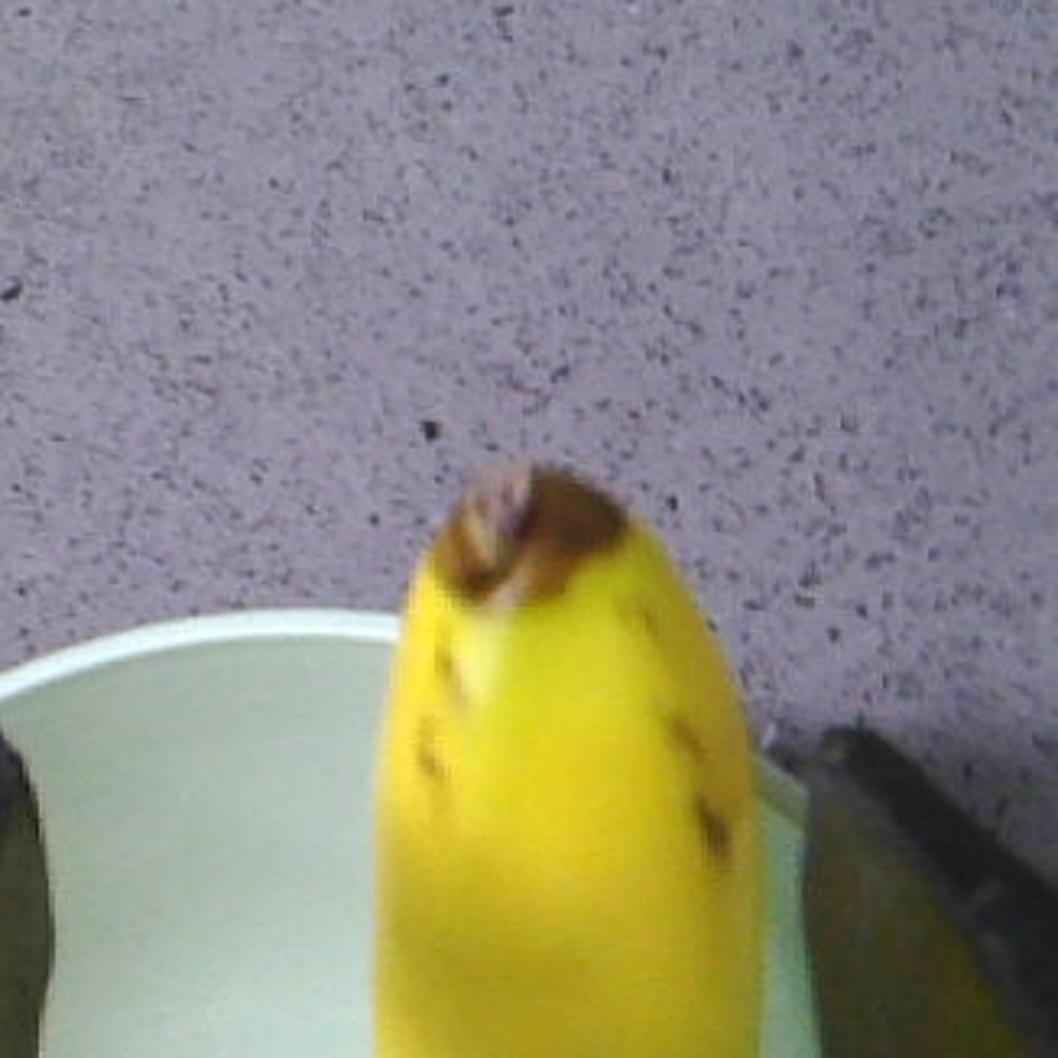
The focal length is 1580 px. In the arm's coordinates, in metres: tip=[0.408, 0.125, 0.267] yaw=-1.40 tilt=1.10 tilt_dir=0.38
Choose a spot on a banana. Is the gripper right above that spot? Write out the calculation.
Banana: at (566, 787)
Spot straight below the gripper: (404, 852)
Error right in the image ≈ 0.014 m
Error up in the image ≈ 0.001 m
Image right, in the arm's axes = (cos(yaw), sin(yaw)) = (cos(-1.40), sin(-1.40)) = (0.170, -0.985)
Image up, in the arm's axes = (-sin(yaw), cos(yaw)) = (0.985, 0.170)
Move = error right · image right + error up · image up = 0.014 · (0.170, -0.985) + 0.001 · (0.985, 0.170) = (0.003, -0.014) m
New position = tip + move = (0.408, 0.125) + (0.003, -0.014) = (0.411, 0.111) m
Length of the move = √(0.003² + (-0.014)²) = 0.014 m
Lined up (within 0.02 m)? 0.014 < 0.02, so yes
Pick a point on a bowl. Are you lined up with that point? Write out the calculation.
Bowl: at (199, 754)
Spot straight below the gripper: (404, 852)
Error right in the image ≈ -0.050 m
Error up in the image ≈ 0.047 m
Image right, in the arm's axes = (cos(yaw), sin(yaw)) = (cos(-1.40), sin(-1.40)) = (0.170, -0.985)
Image up, in the arm's axes = (-sin(yaw), cos(yaw)) = (0.985, 0.170)
Move = error right · image right + error up · image up = -0.050 · (0.170, -0.985) + 0.047 · (0.985, 0.170) = (0.038, 0.057) m
New position = tip + move = (0.408, 0.125) + (0.038, 0.057) = (0.446, 0.182) m
Length of the move = √(0.038² + 0.057²) = 0.069 m
Lined up (within 0.02 m)? 0.069 ≥ 0.02, so no
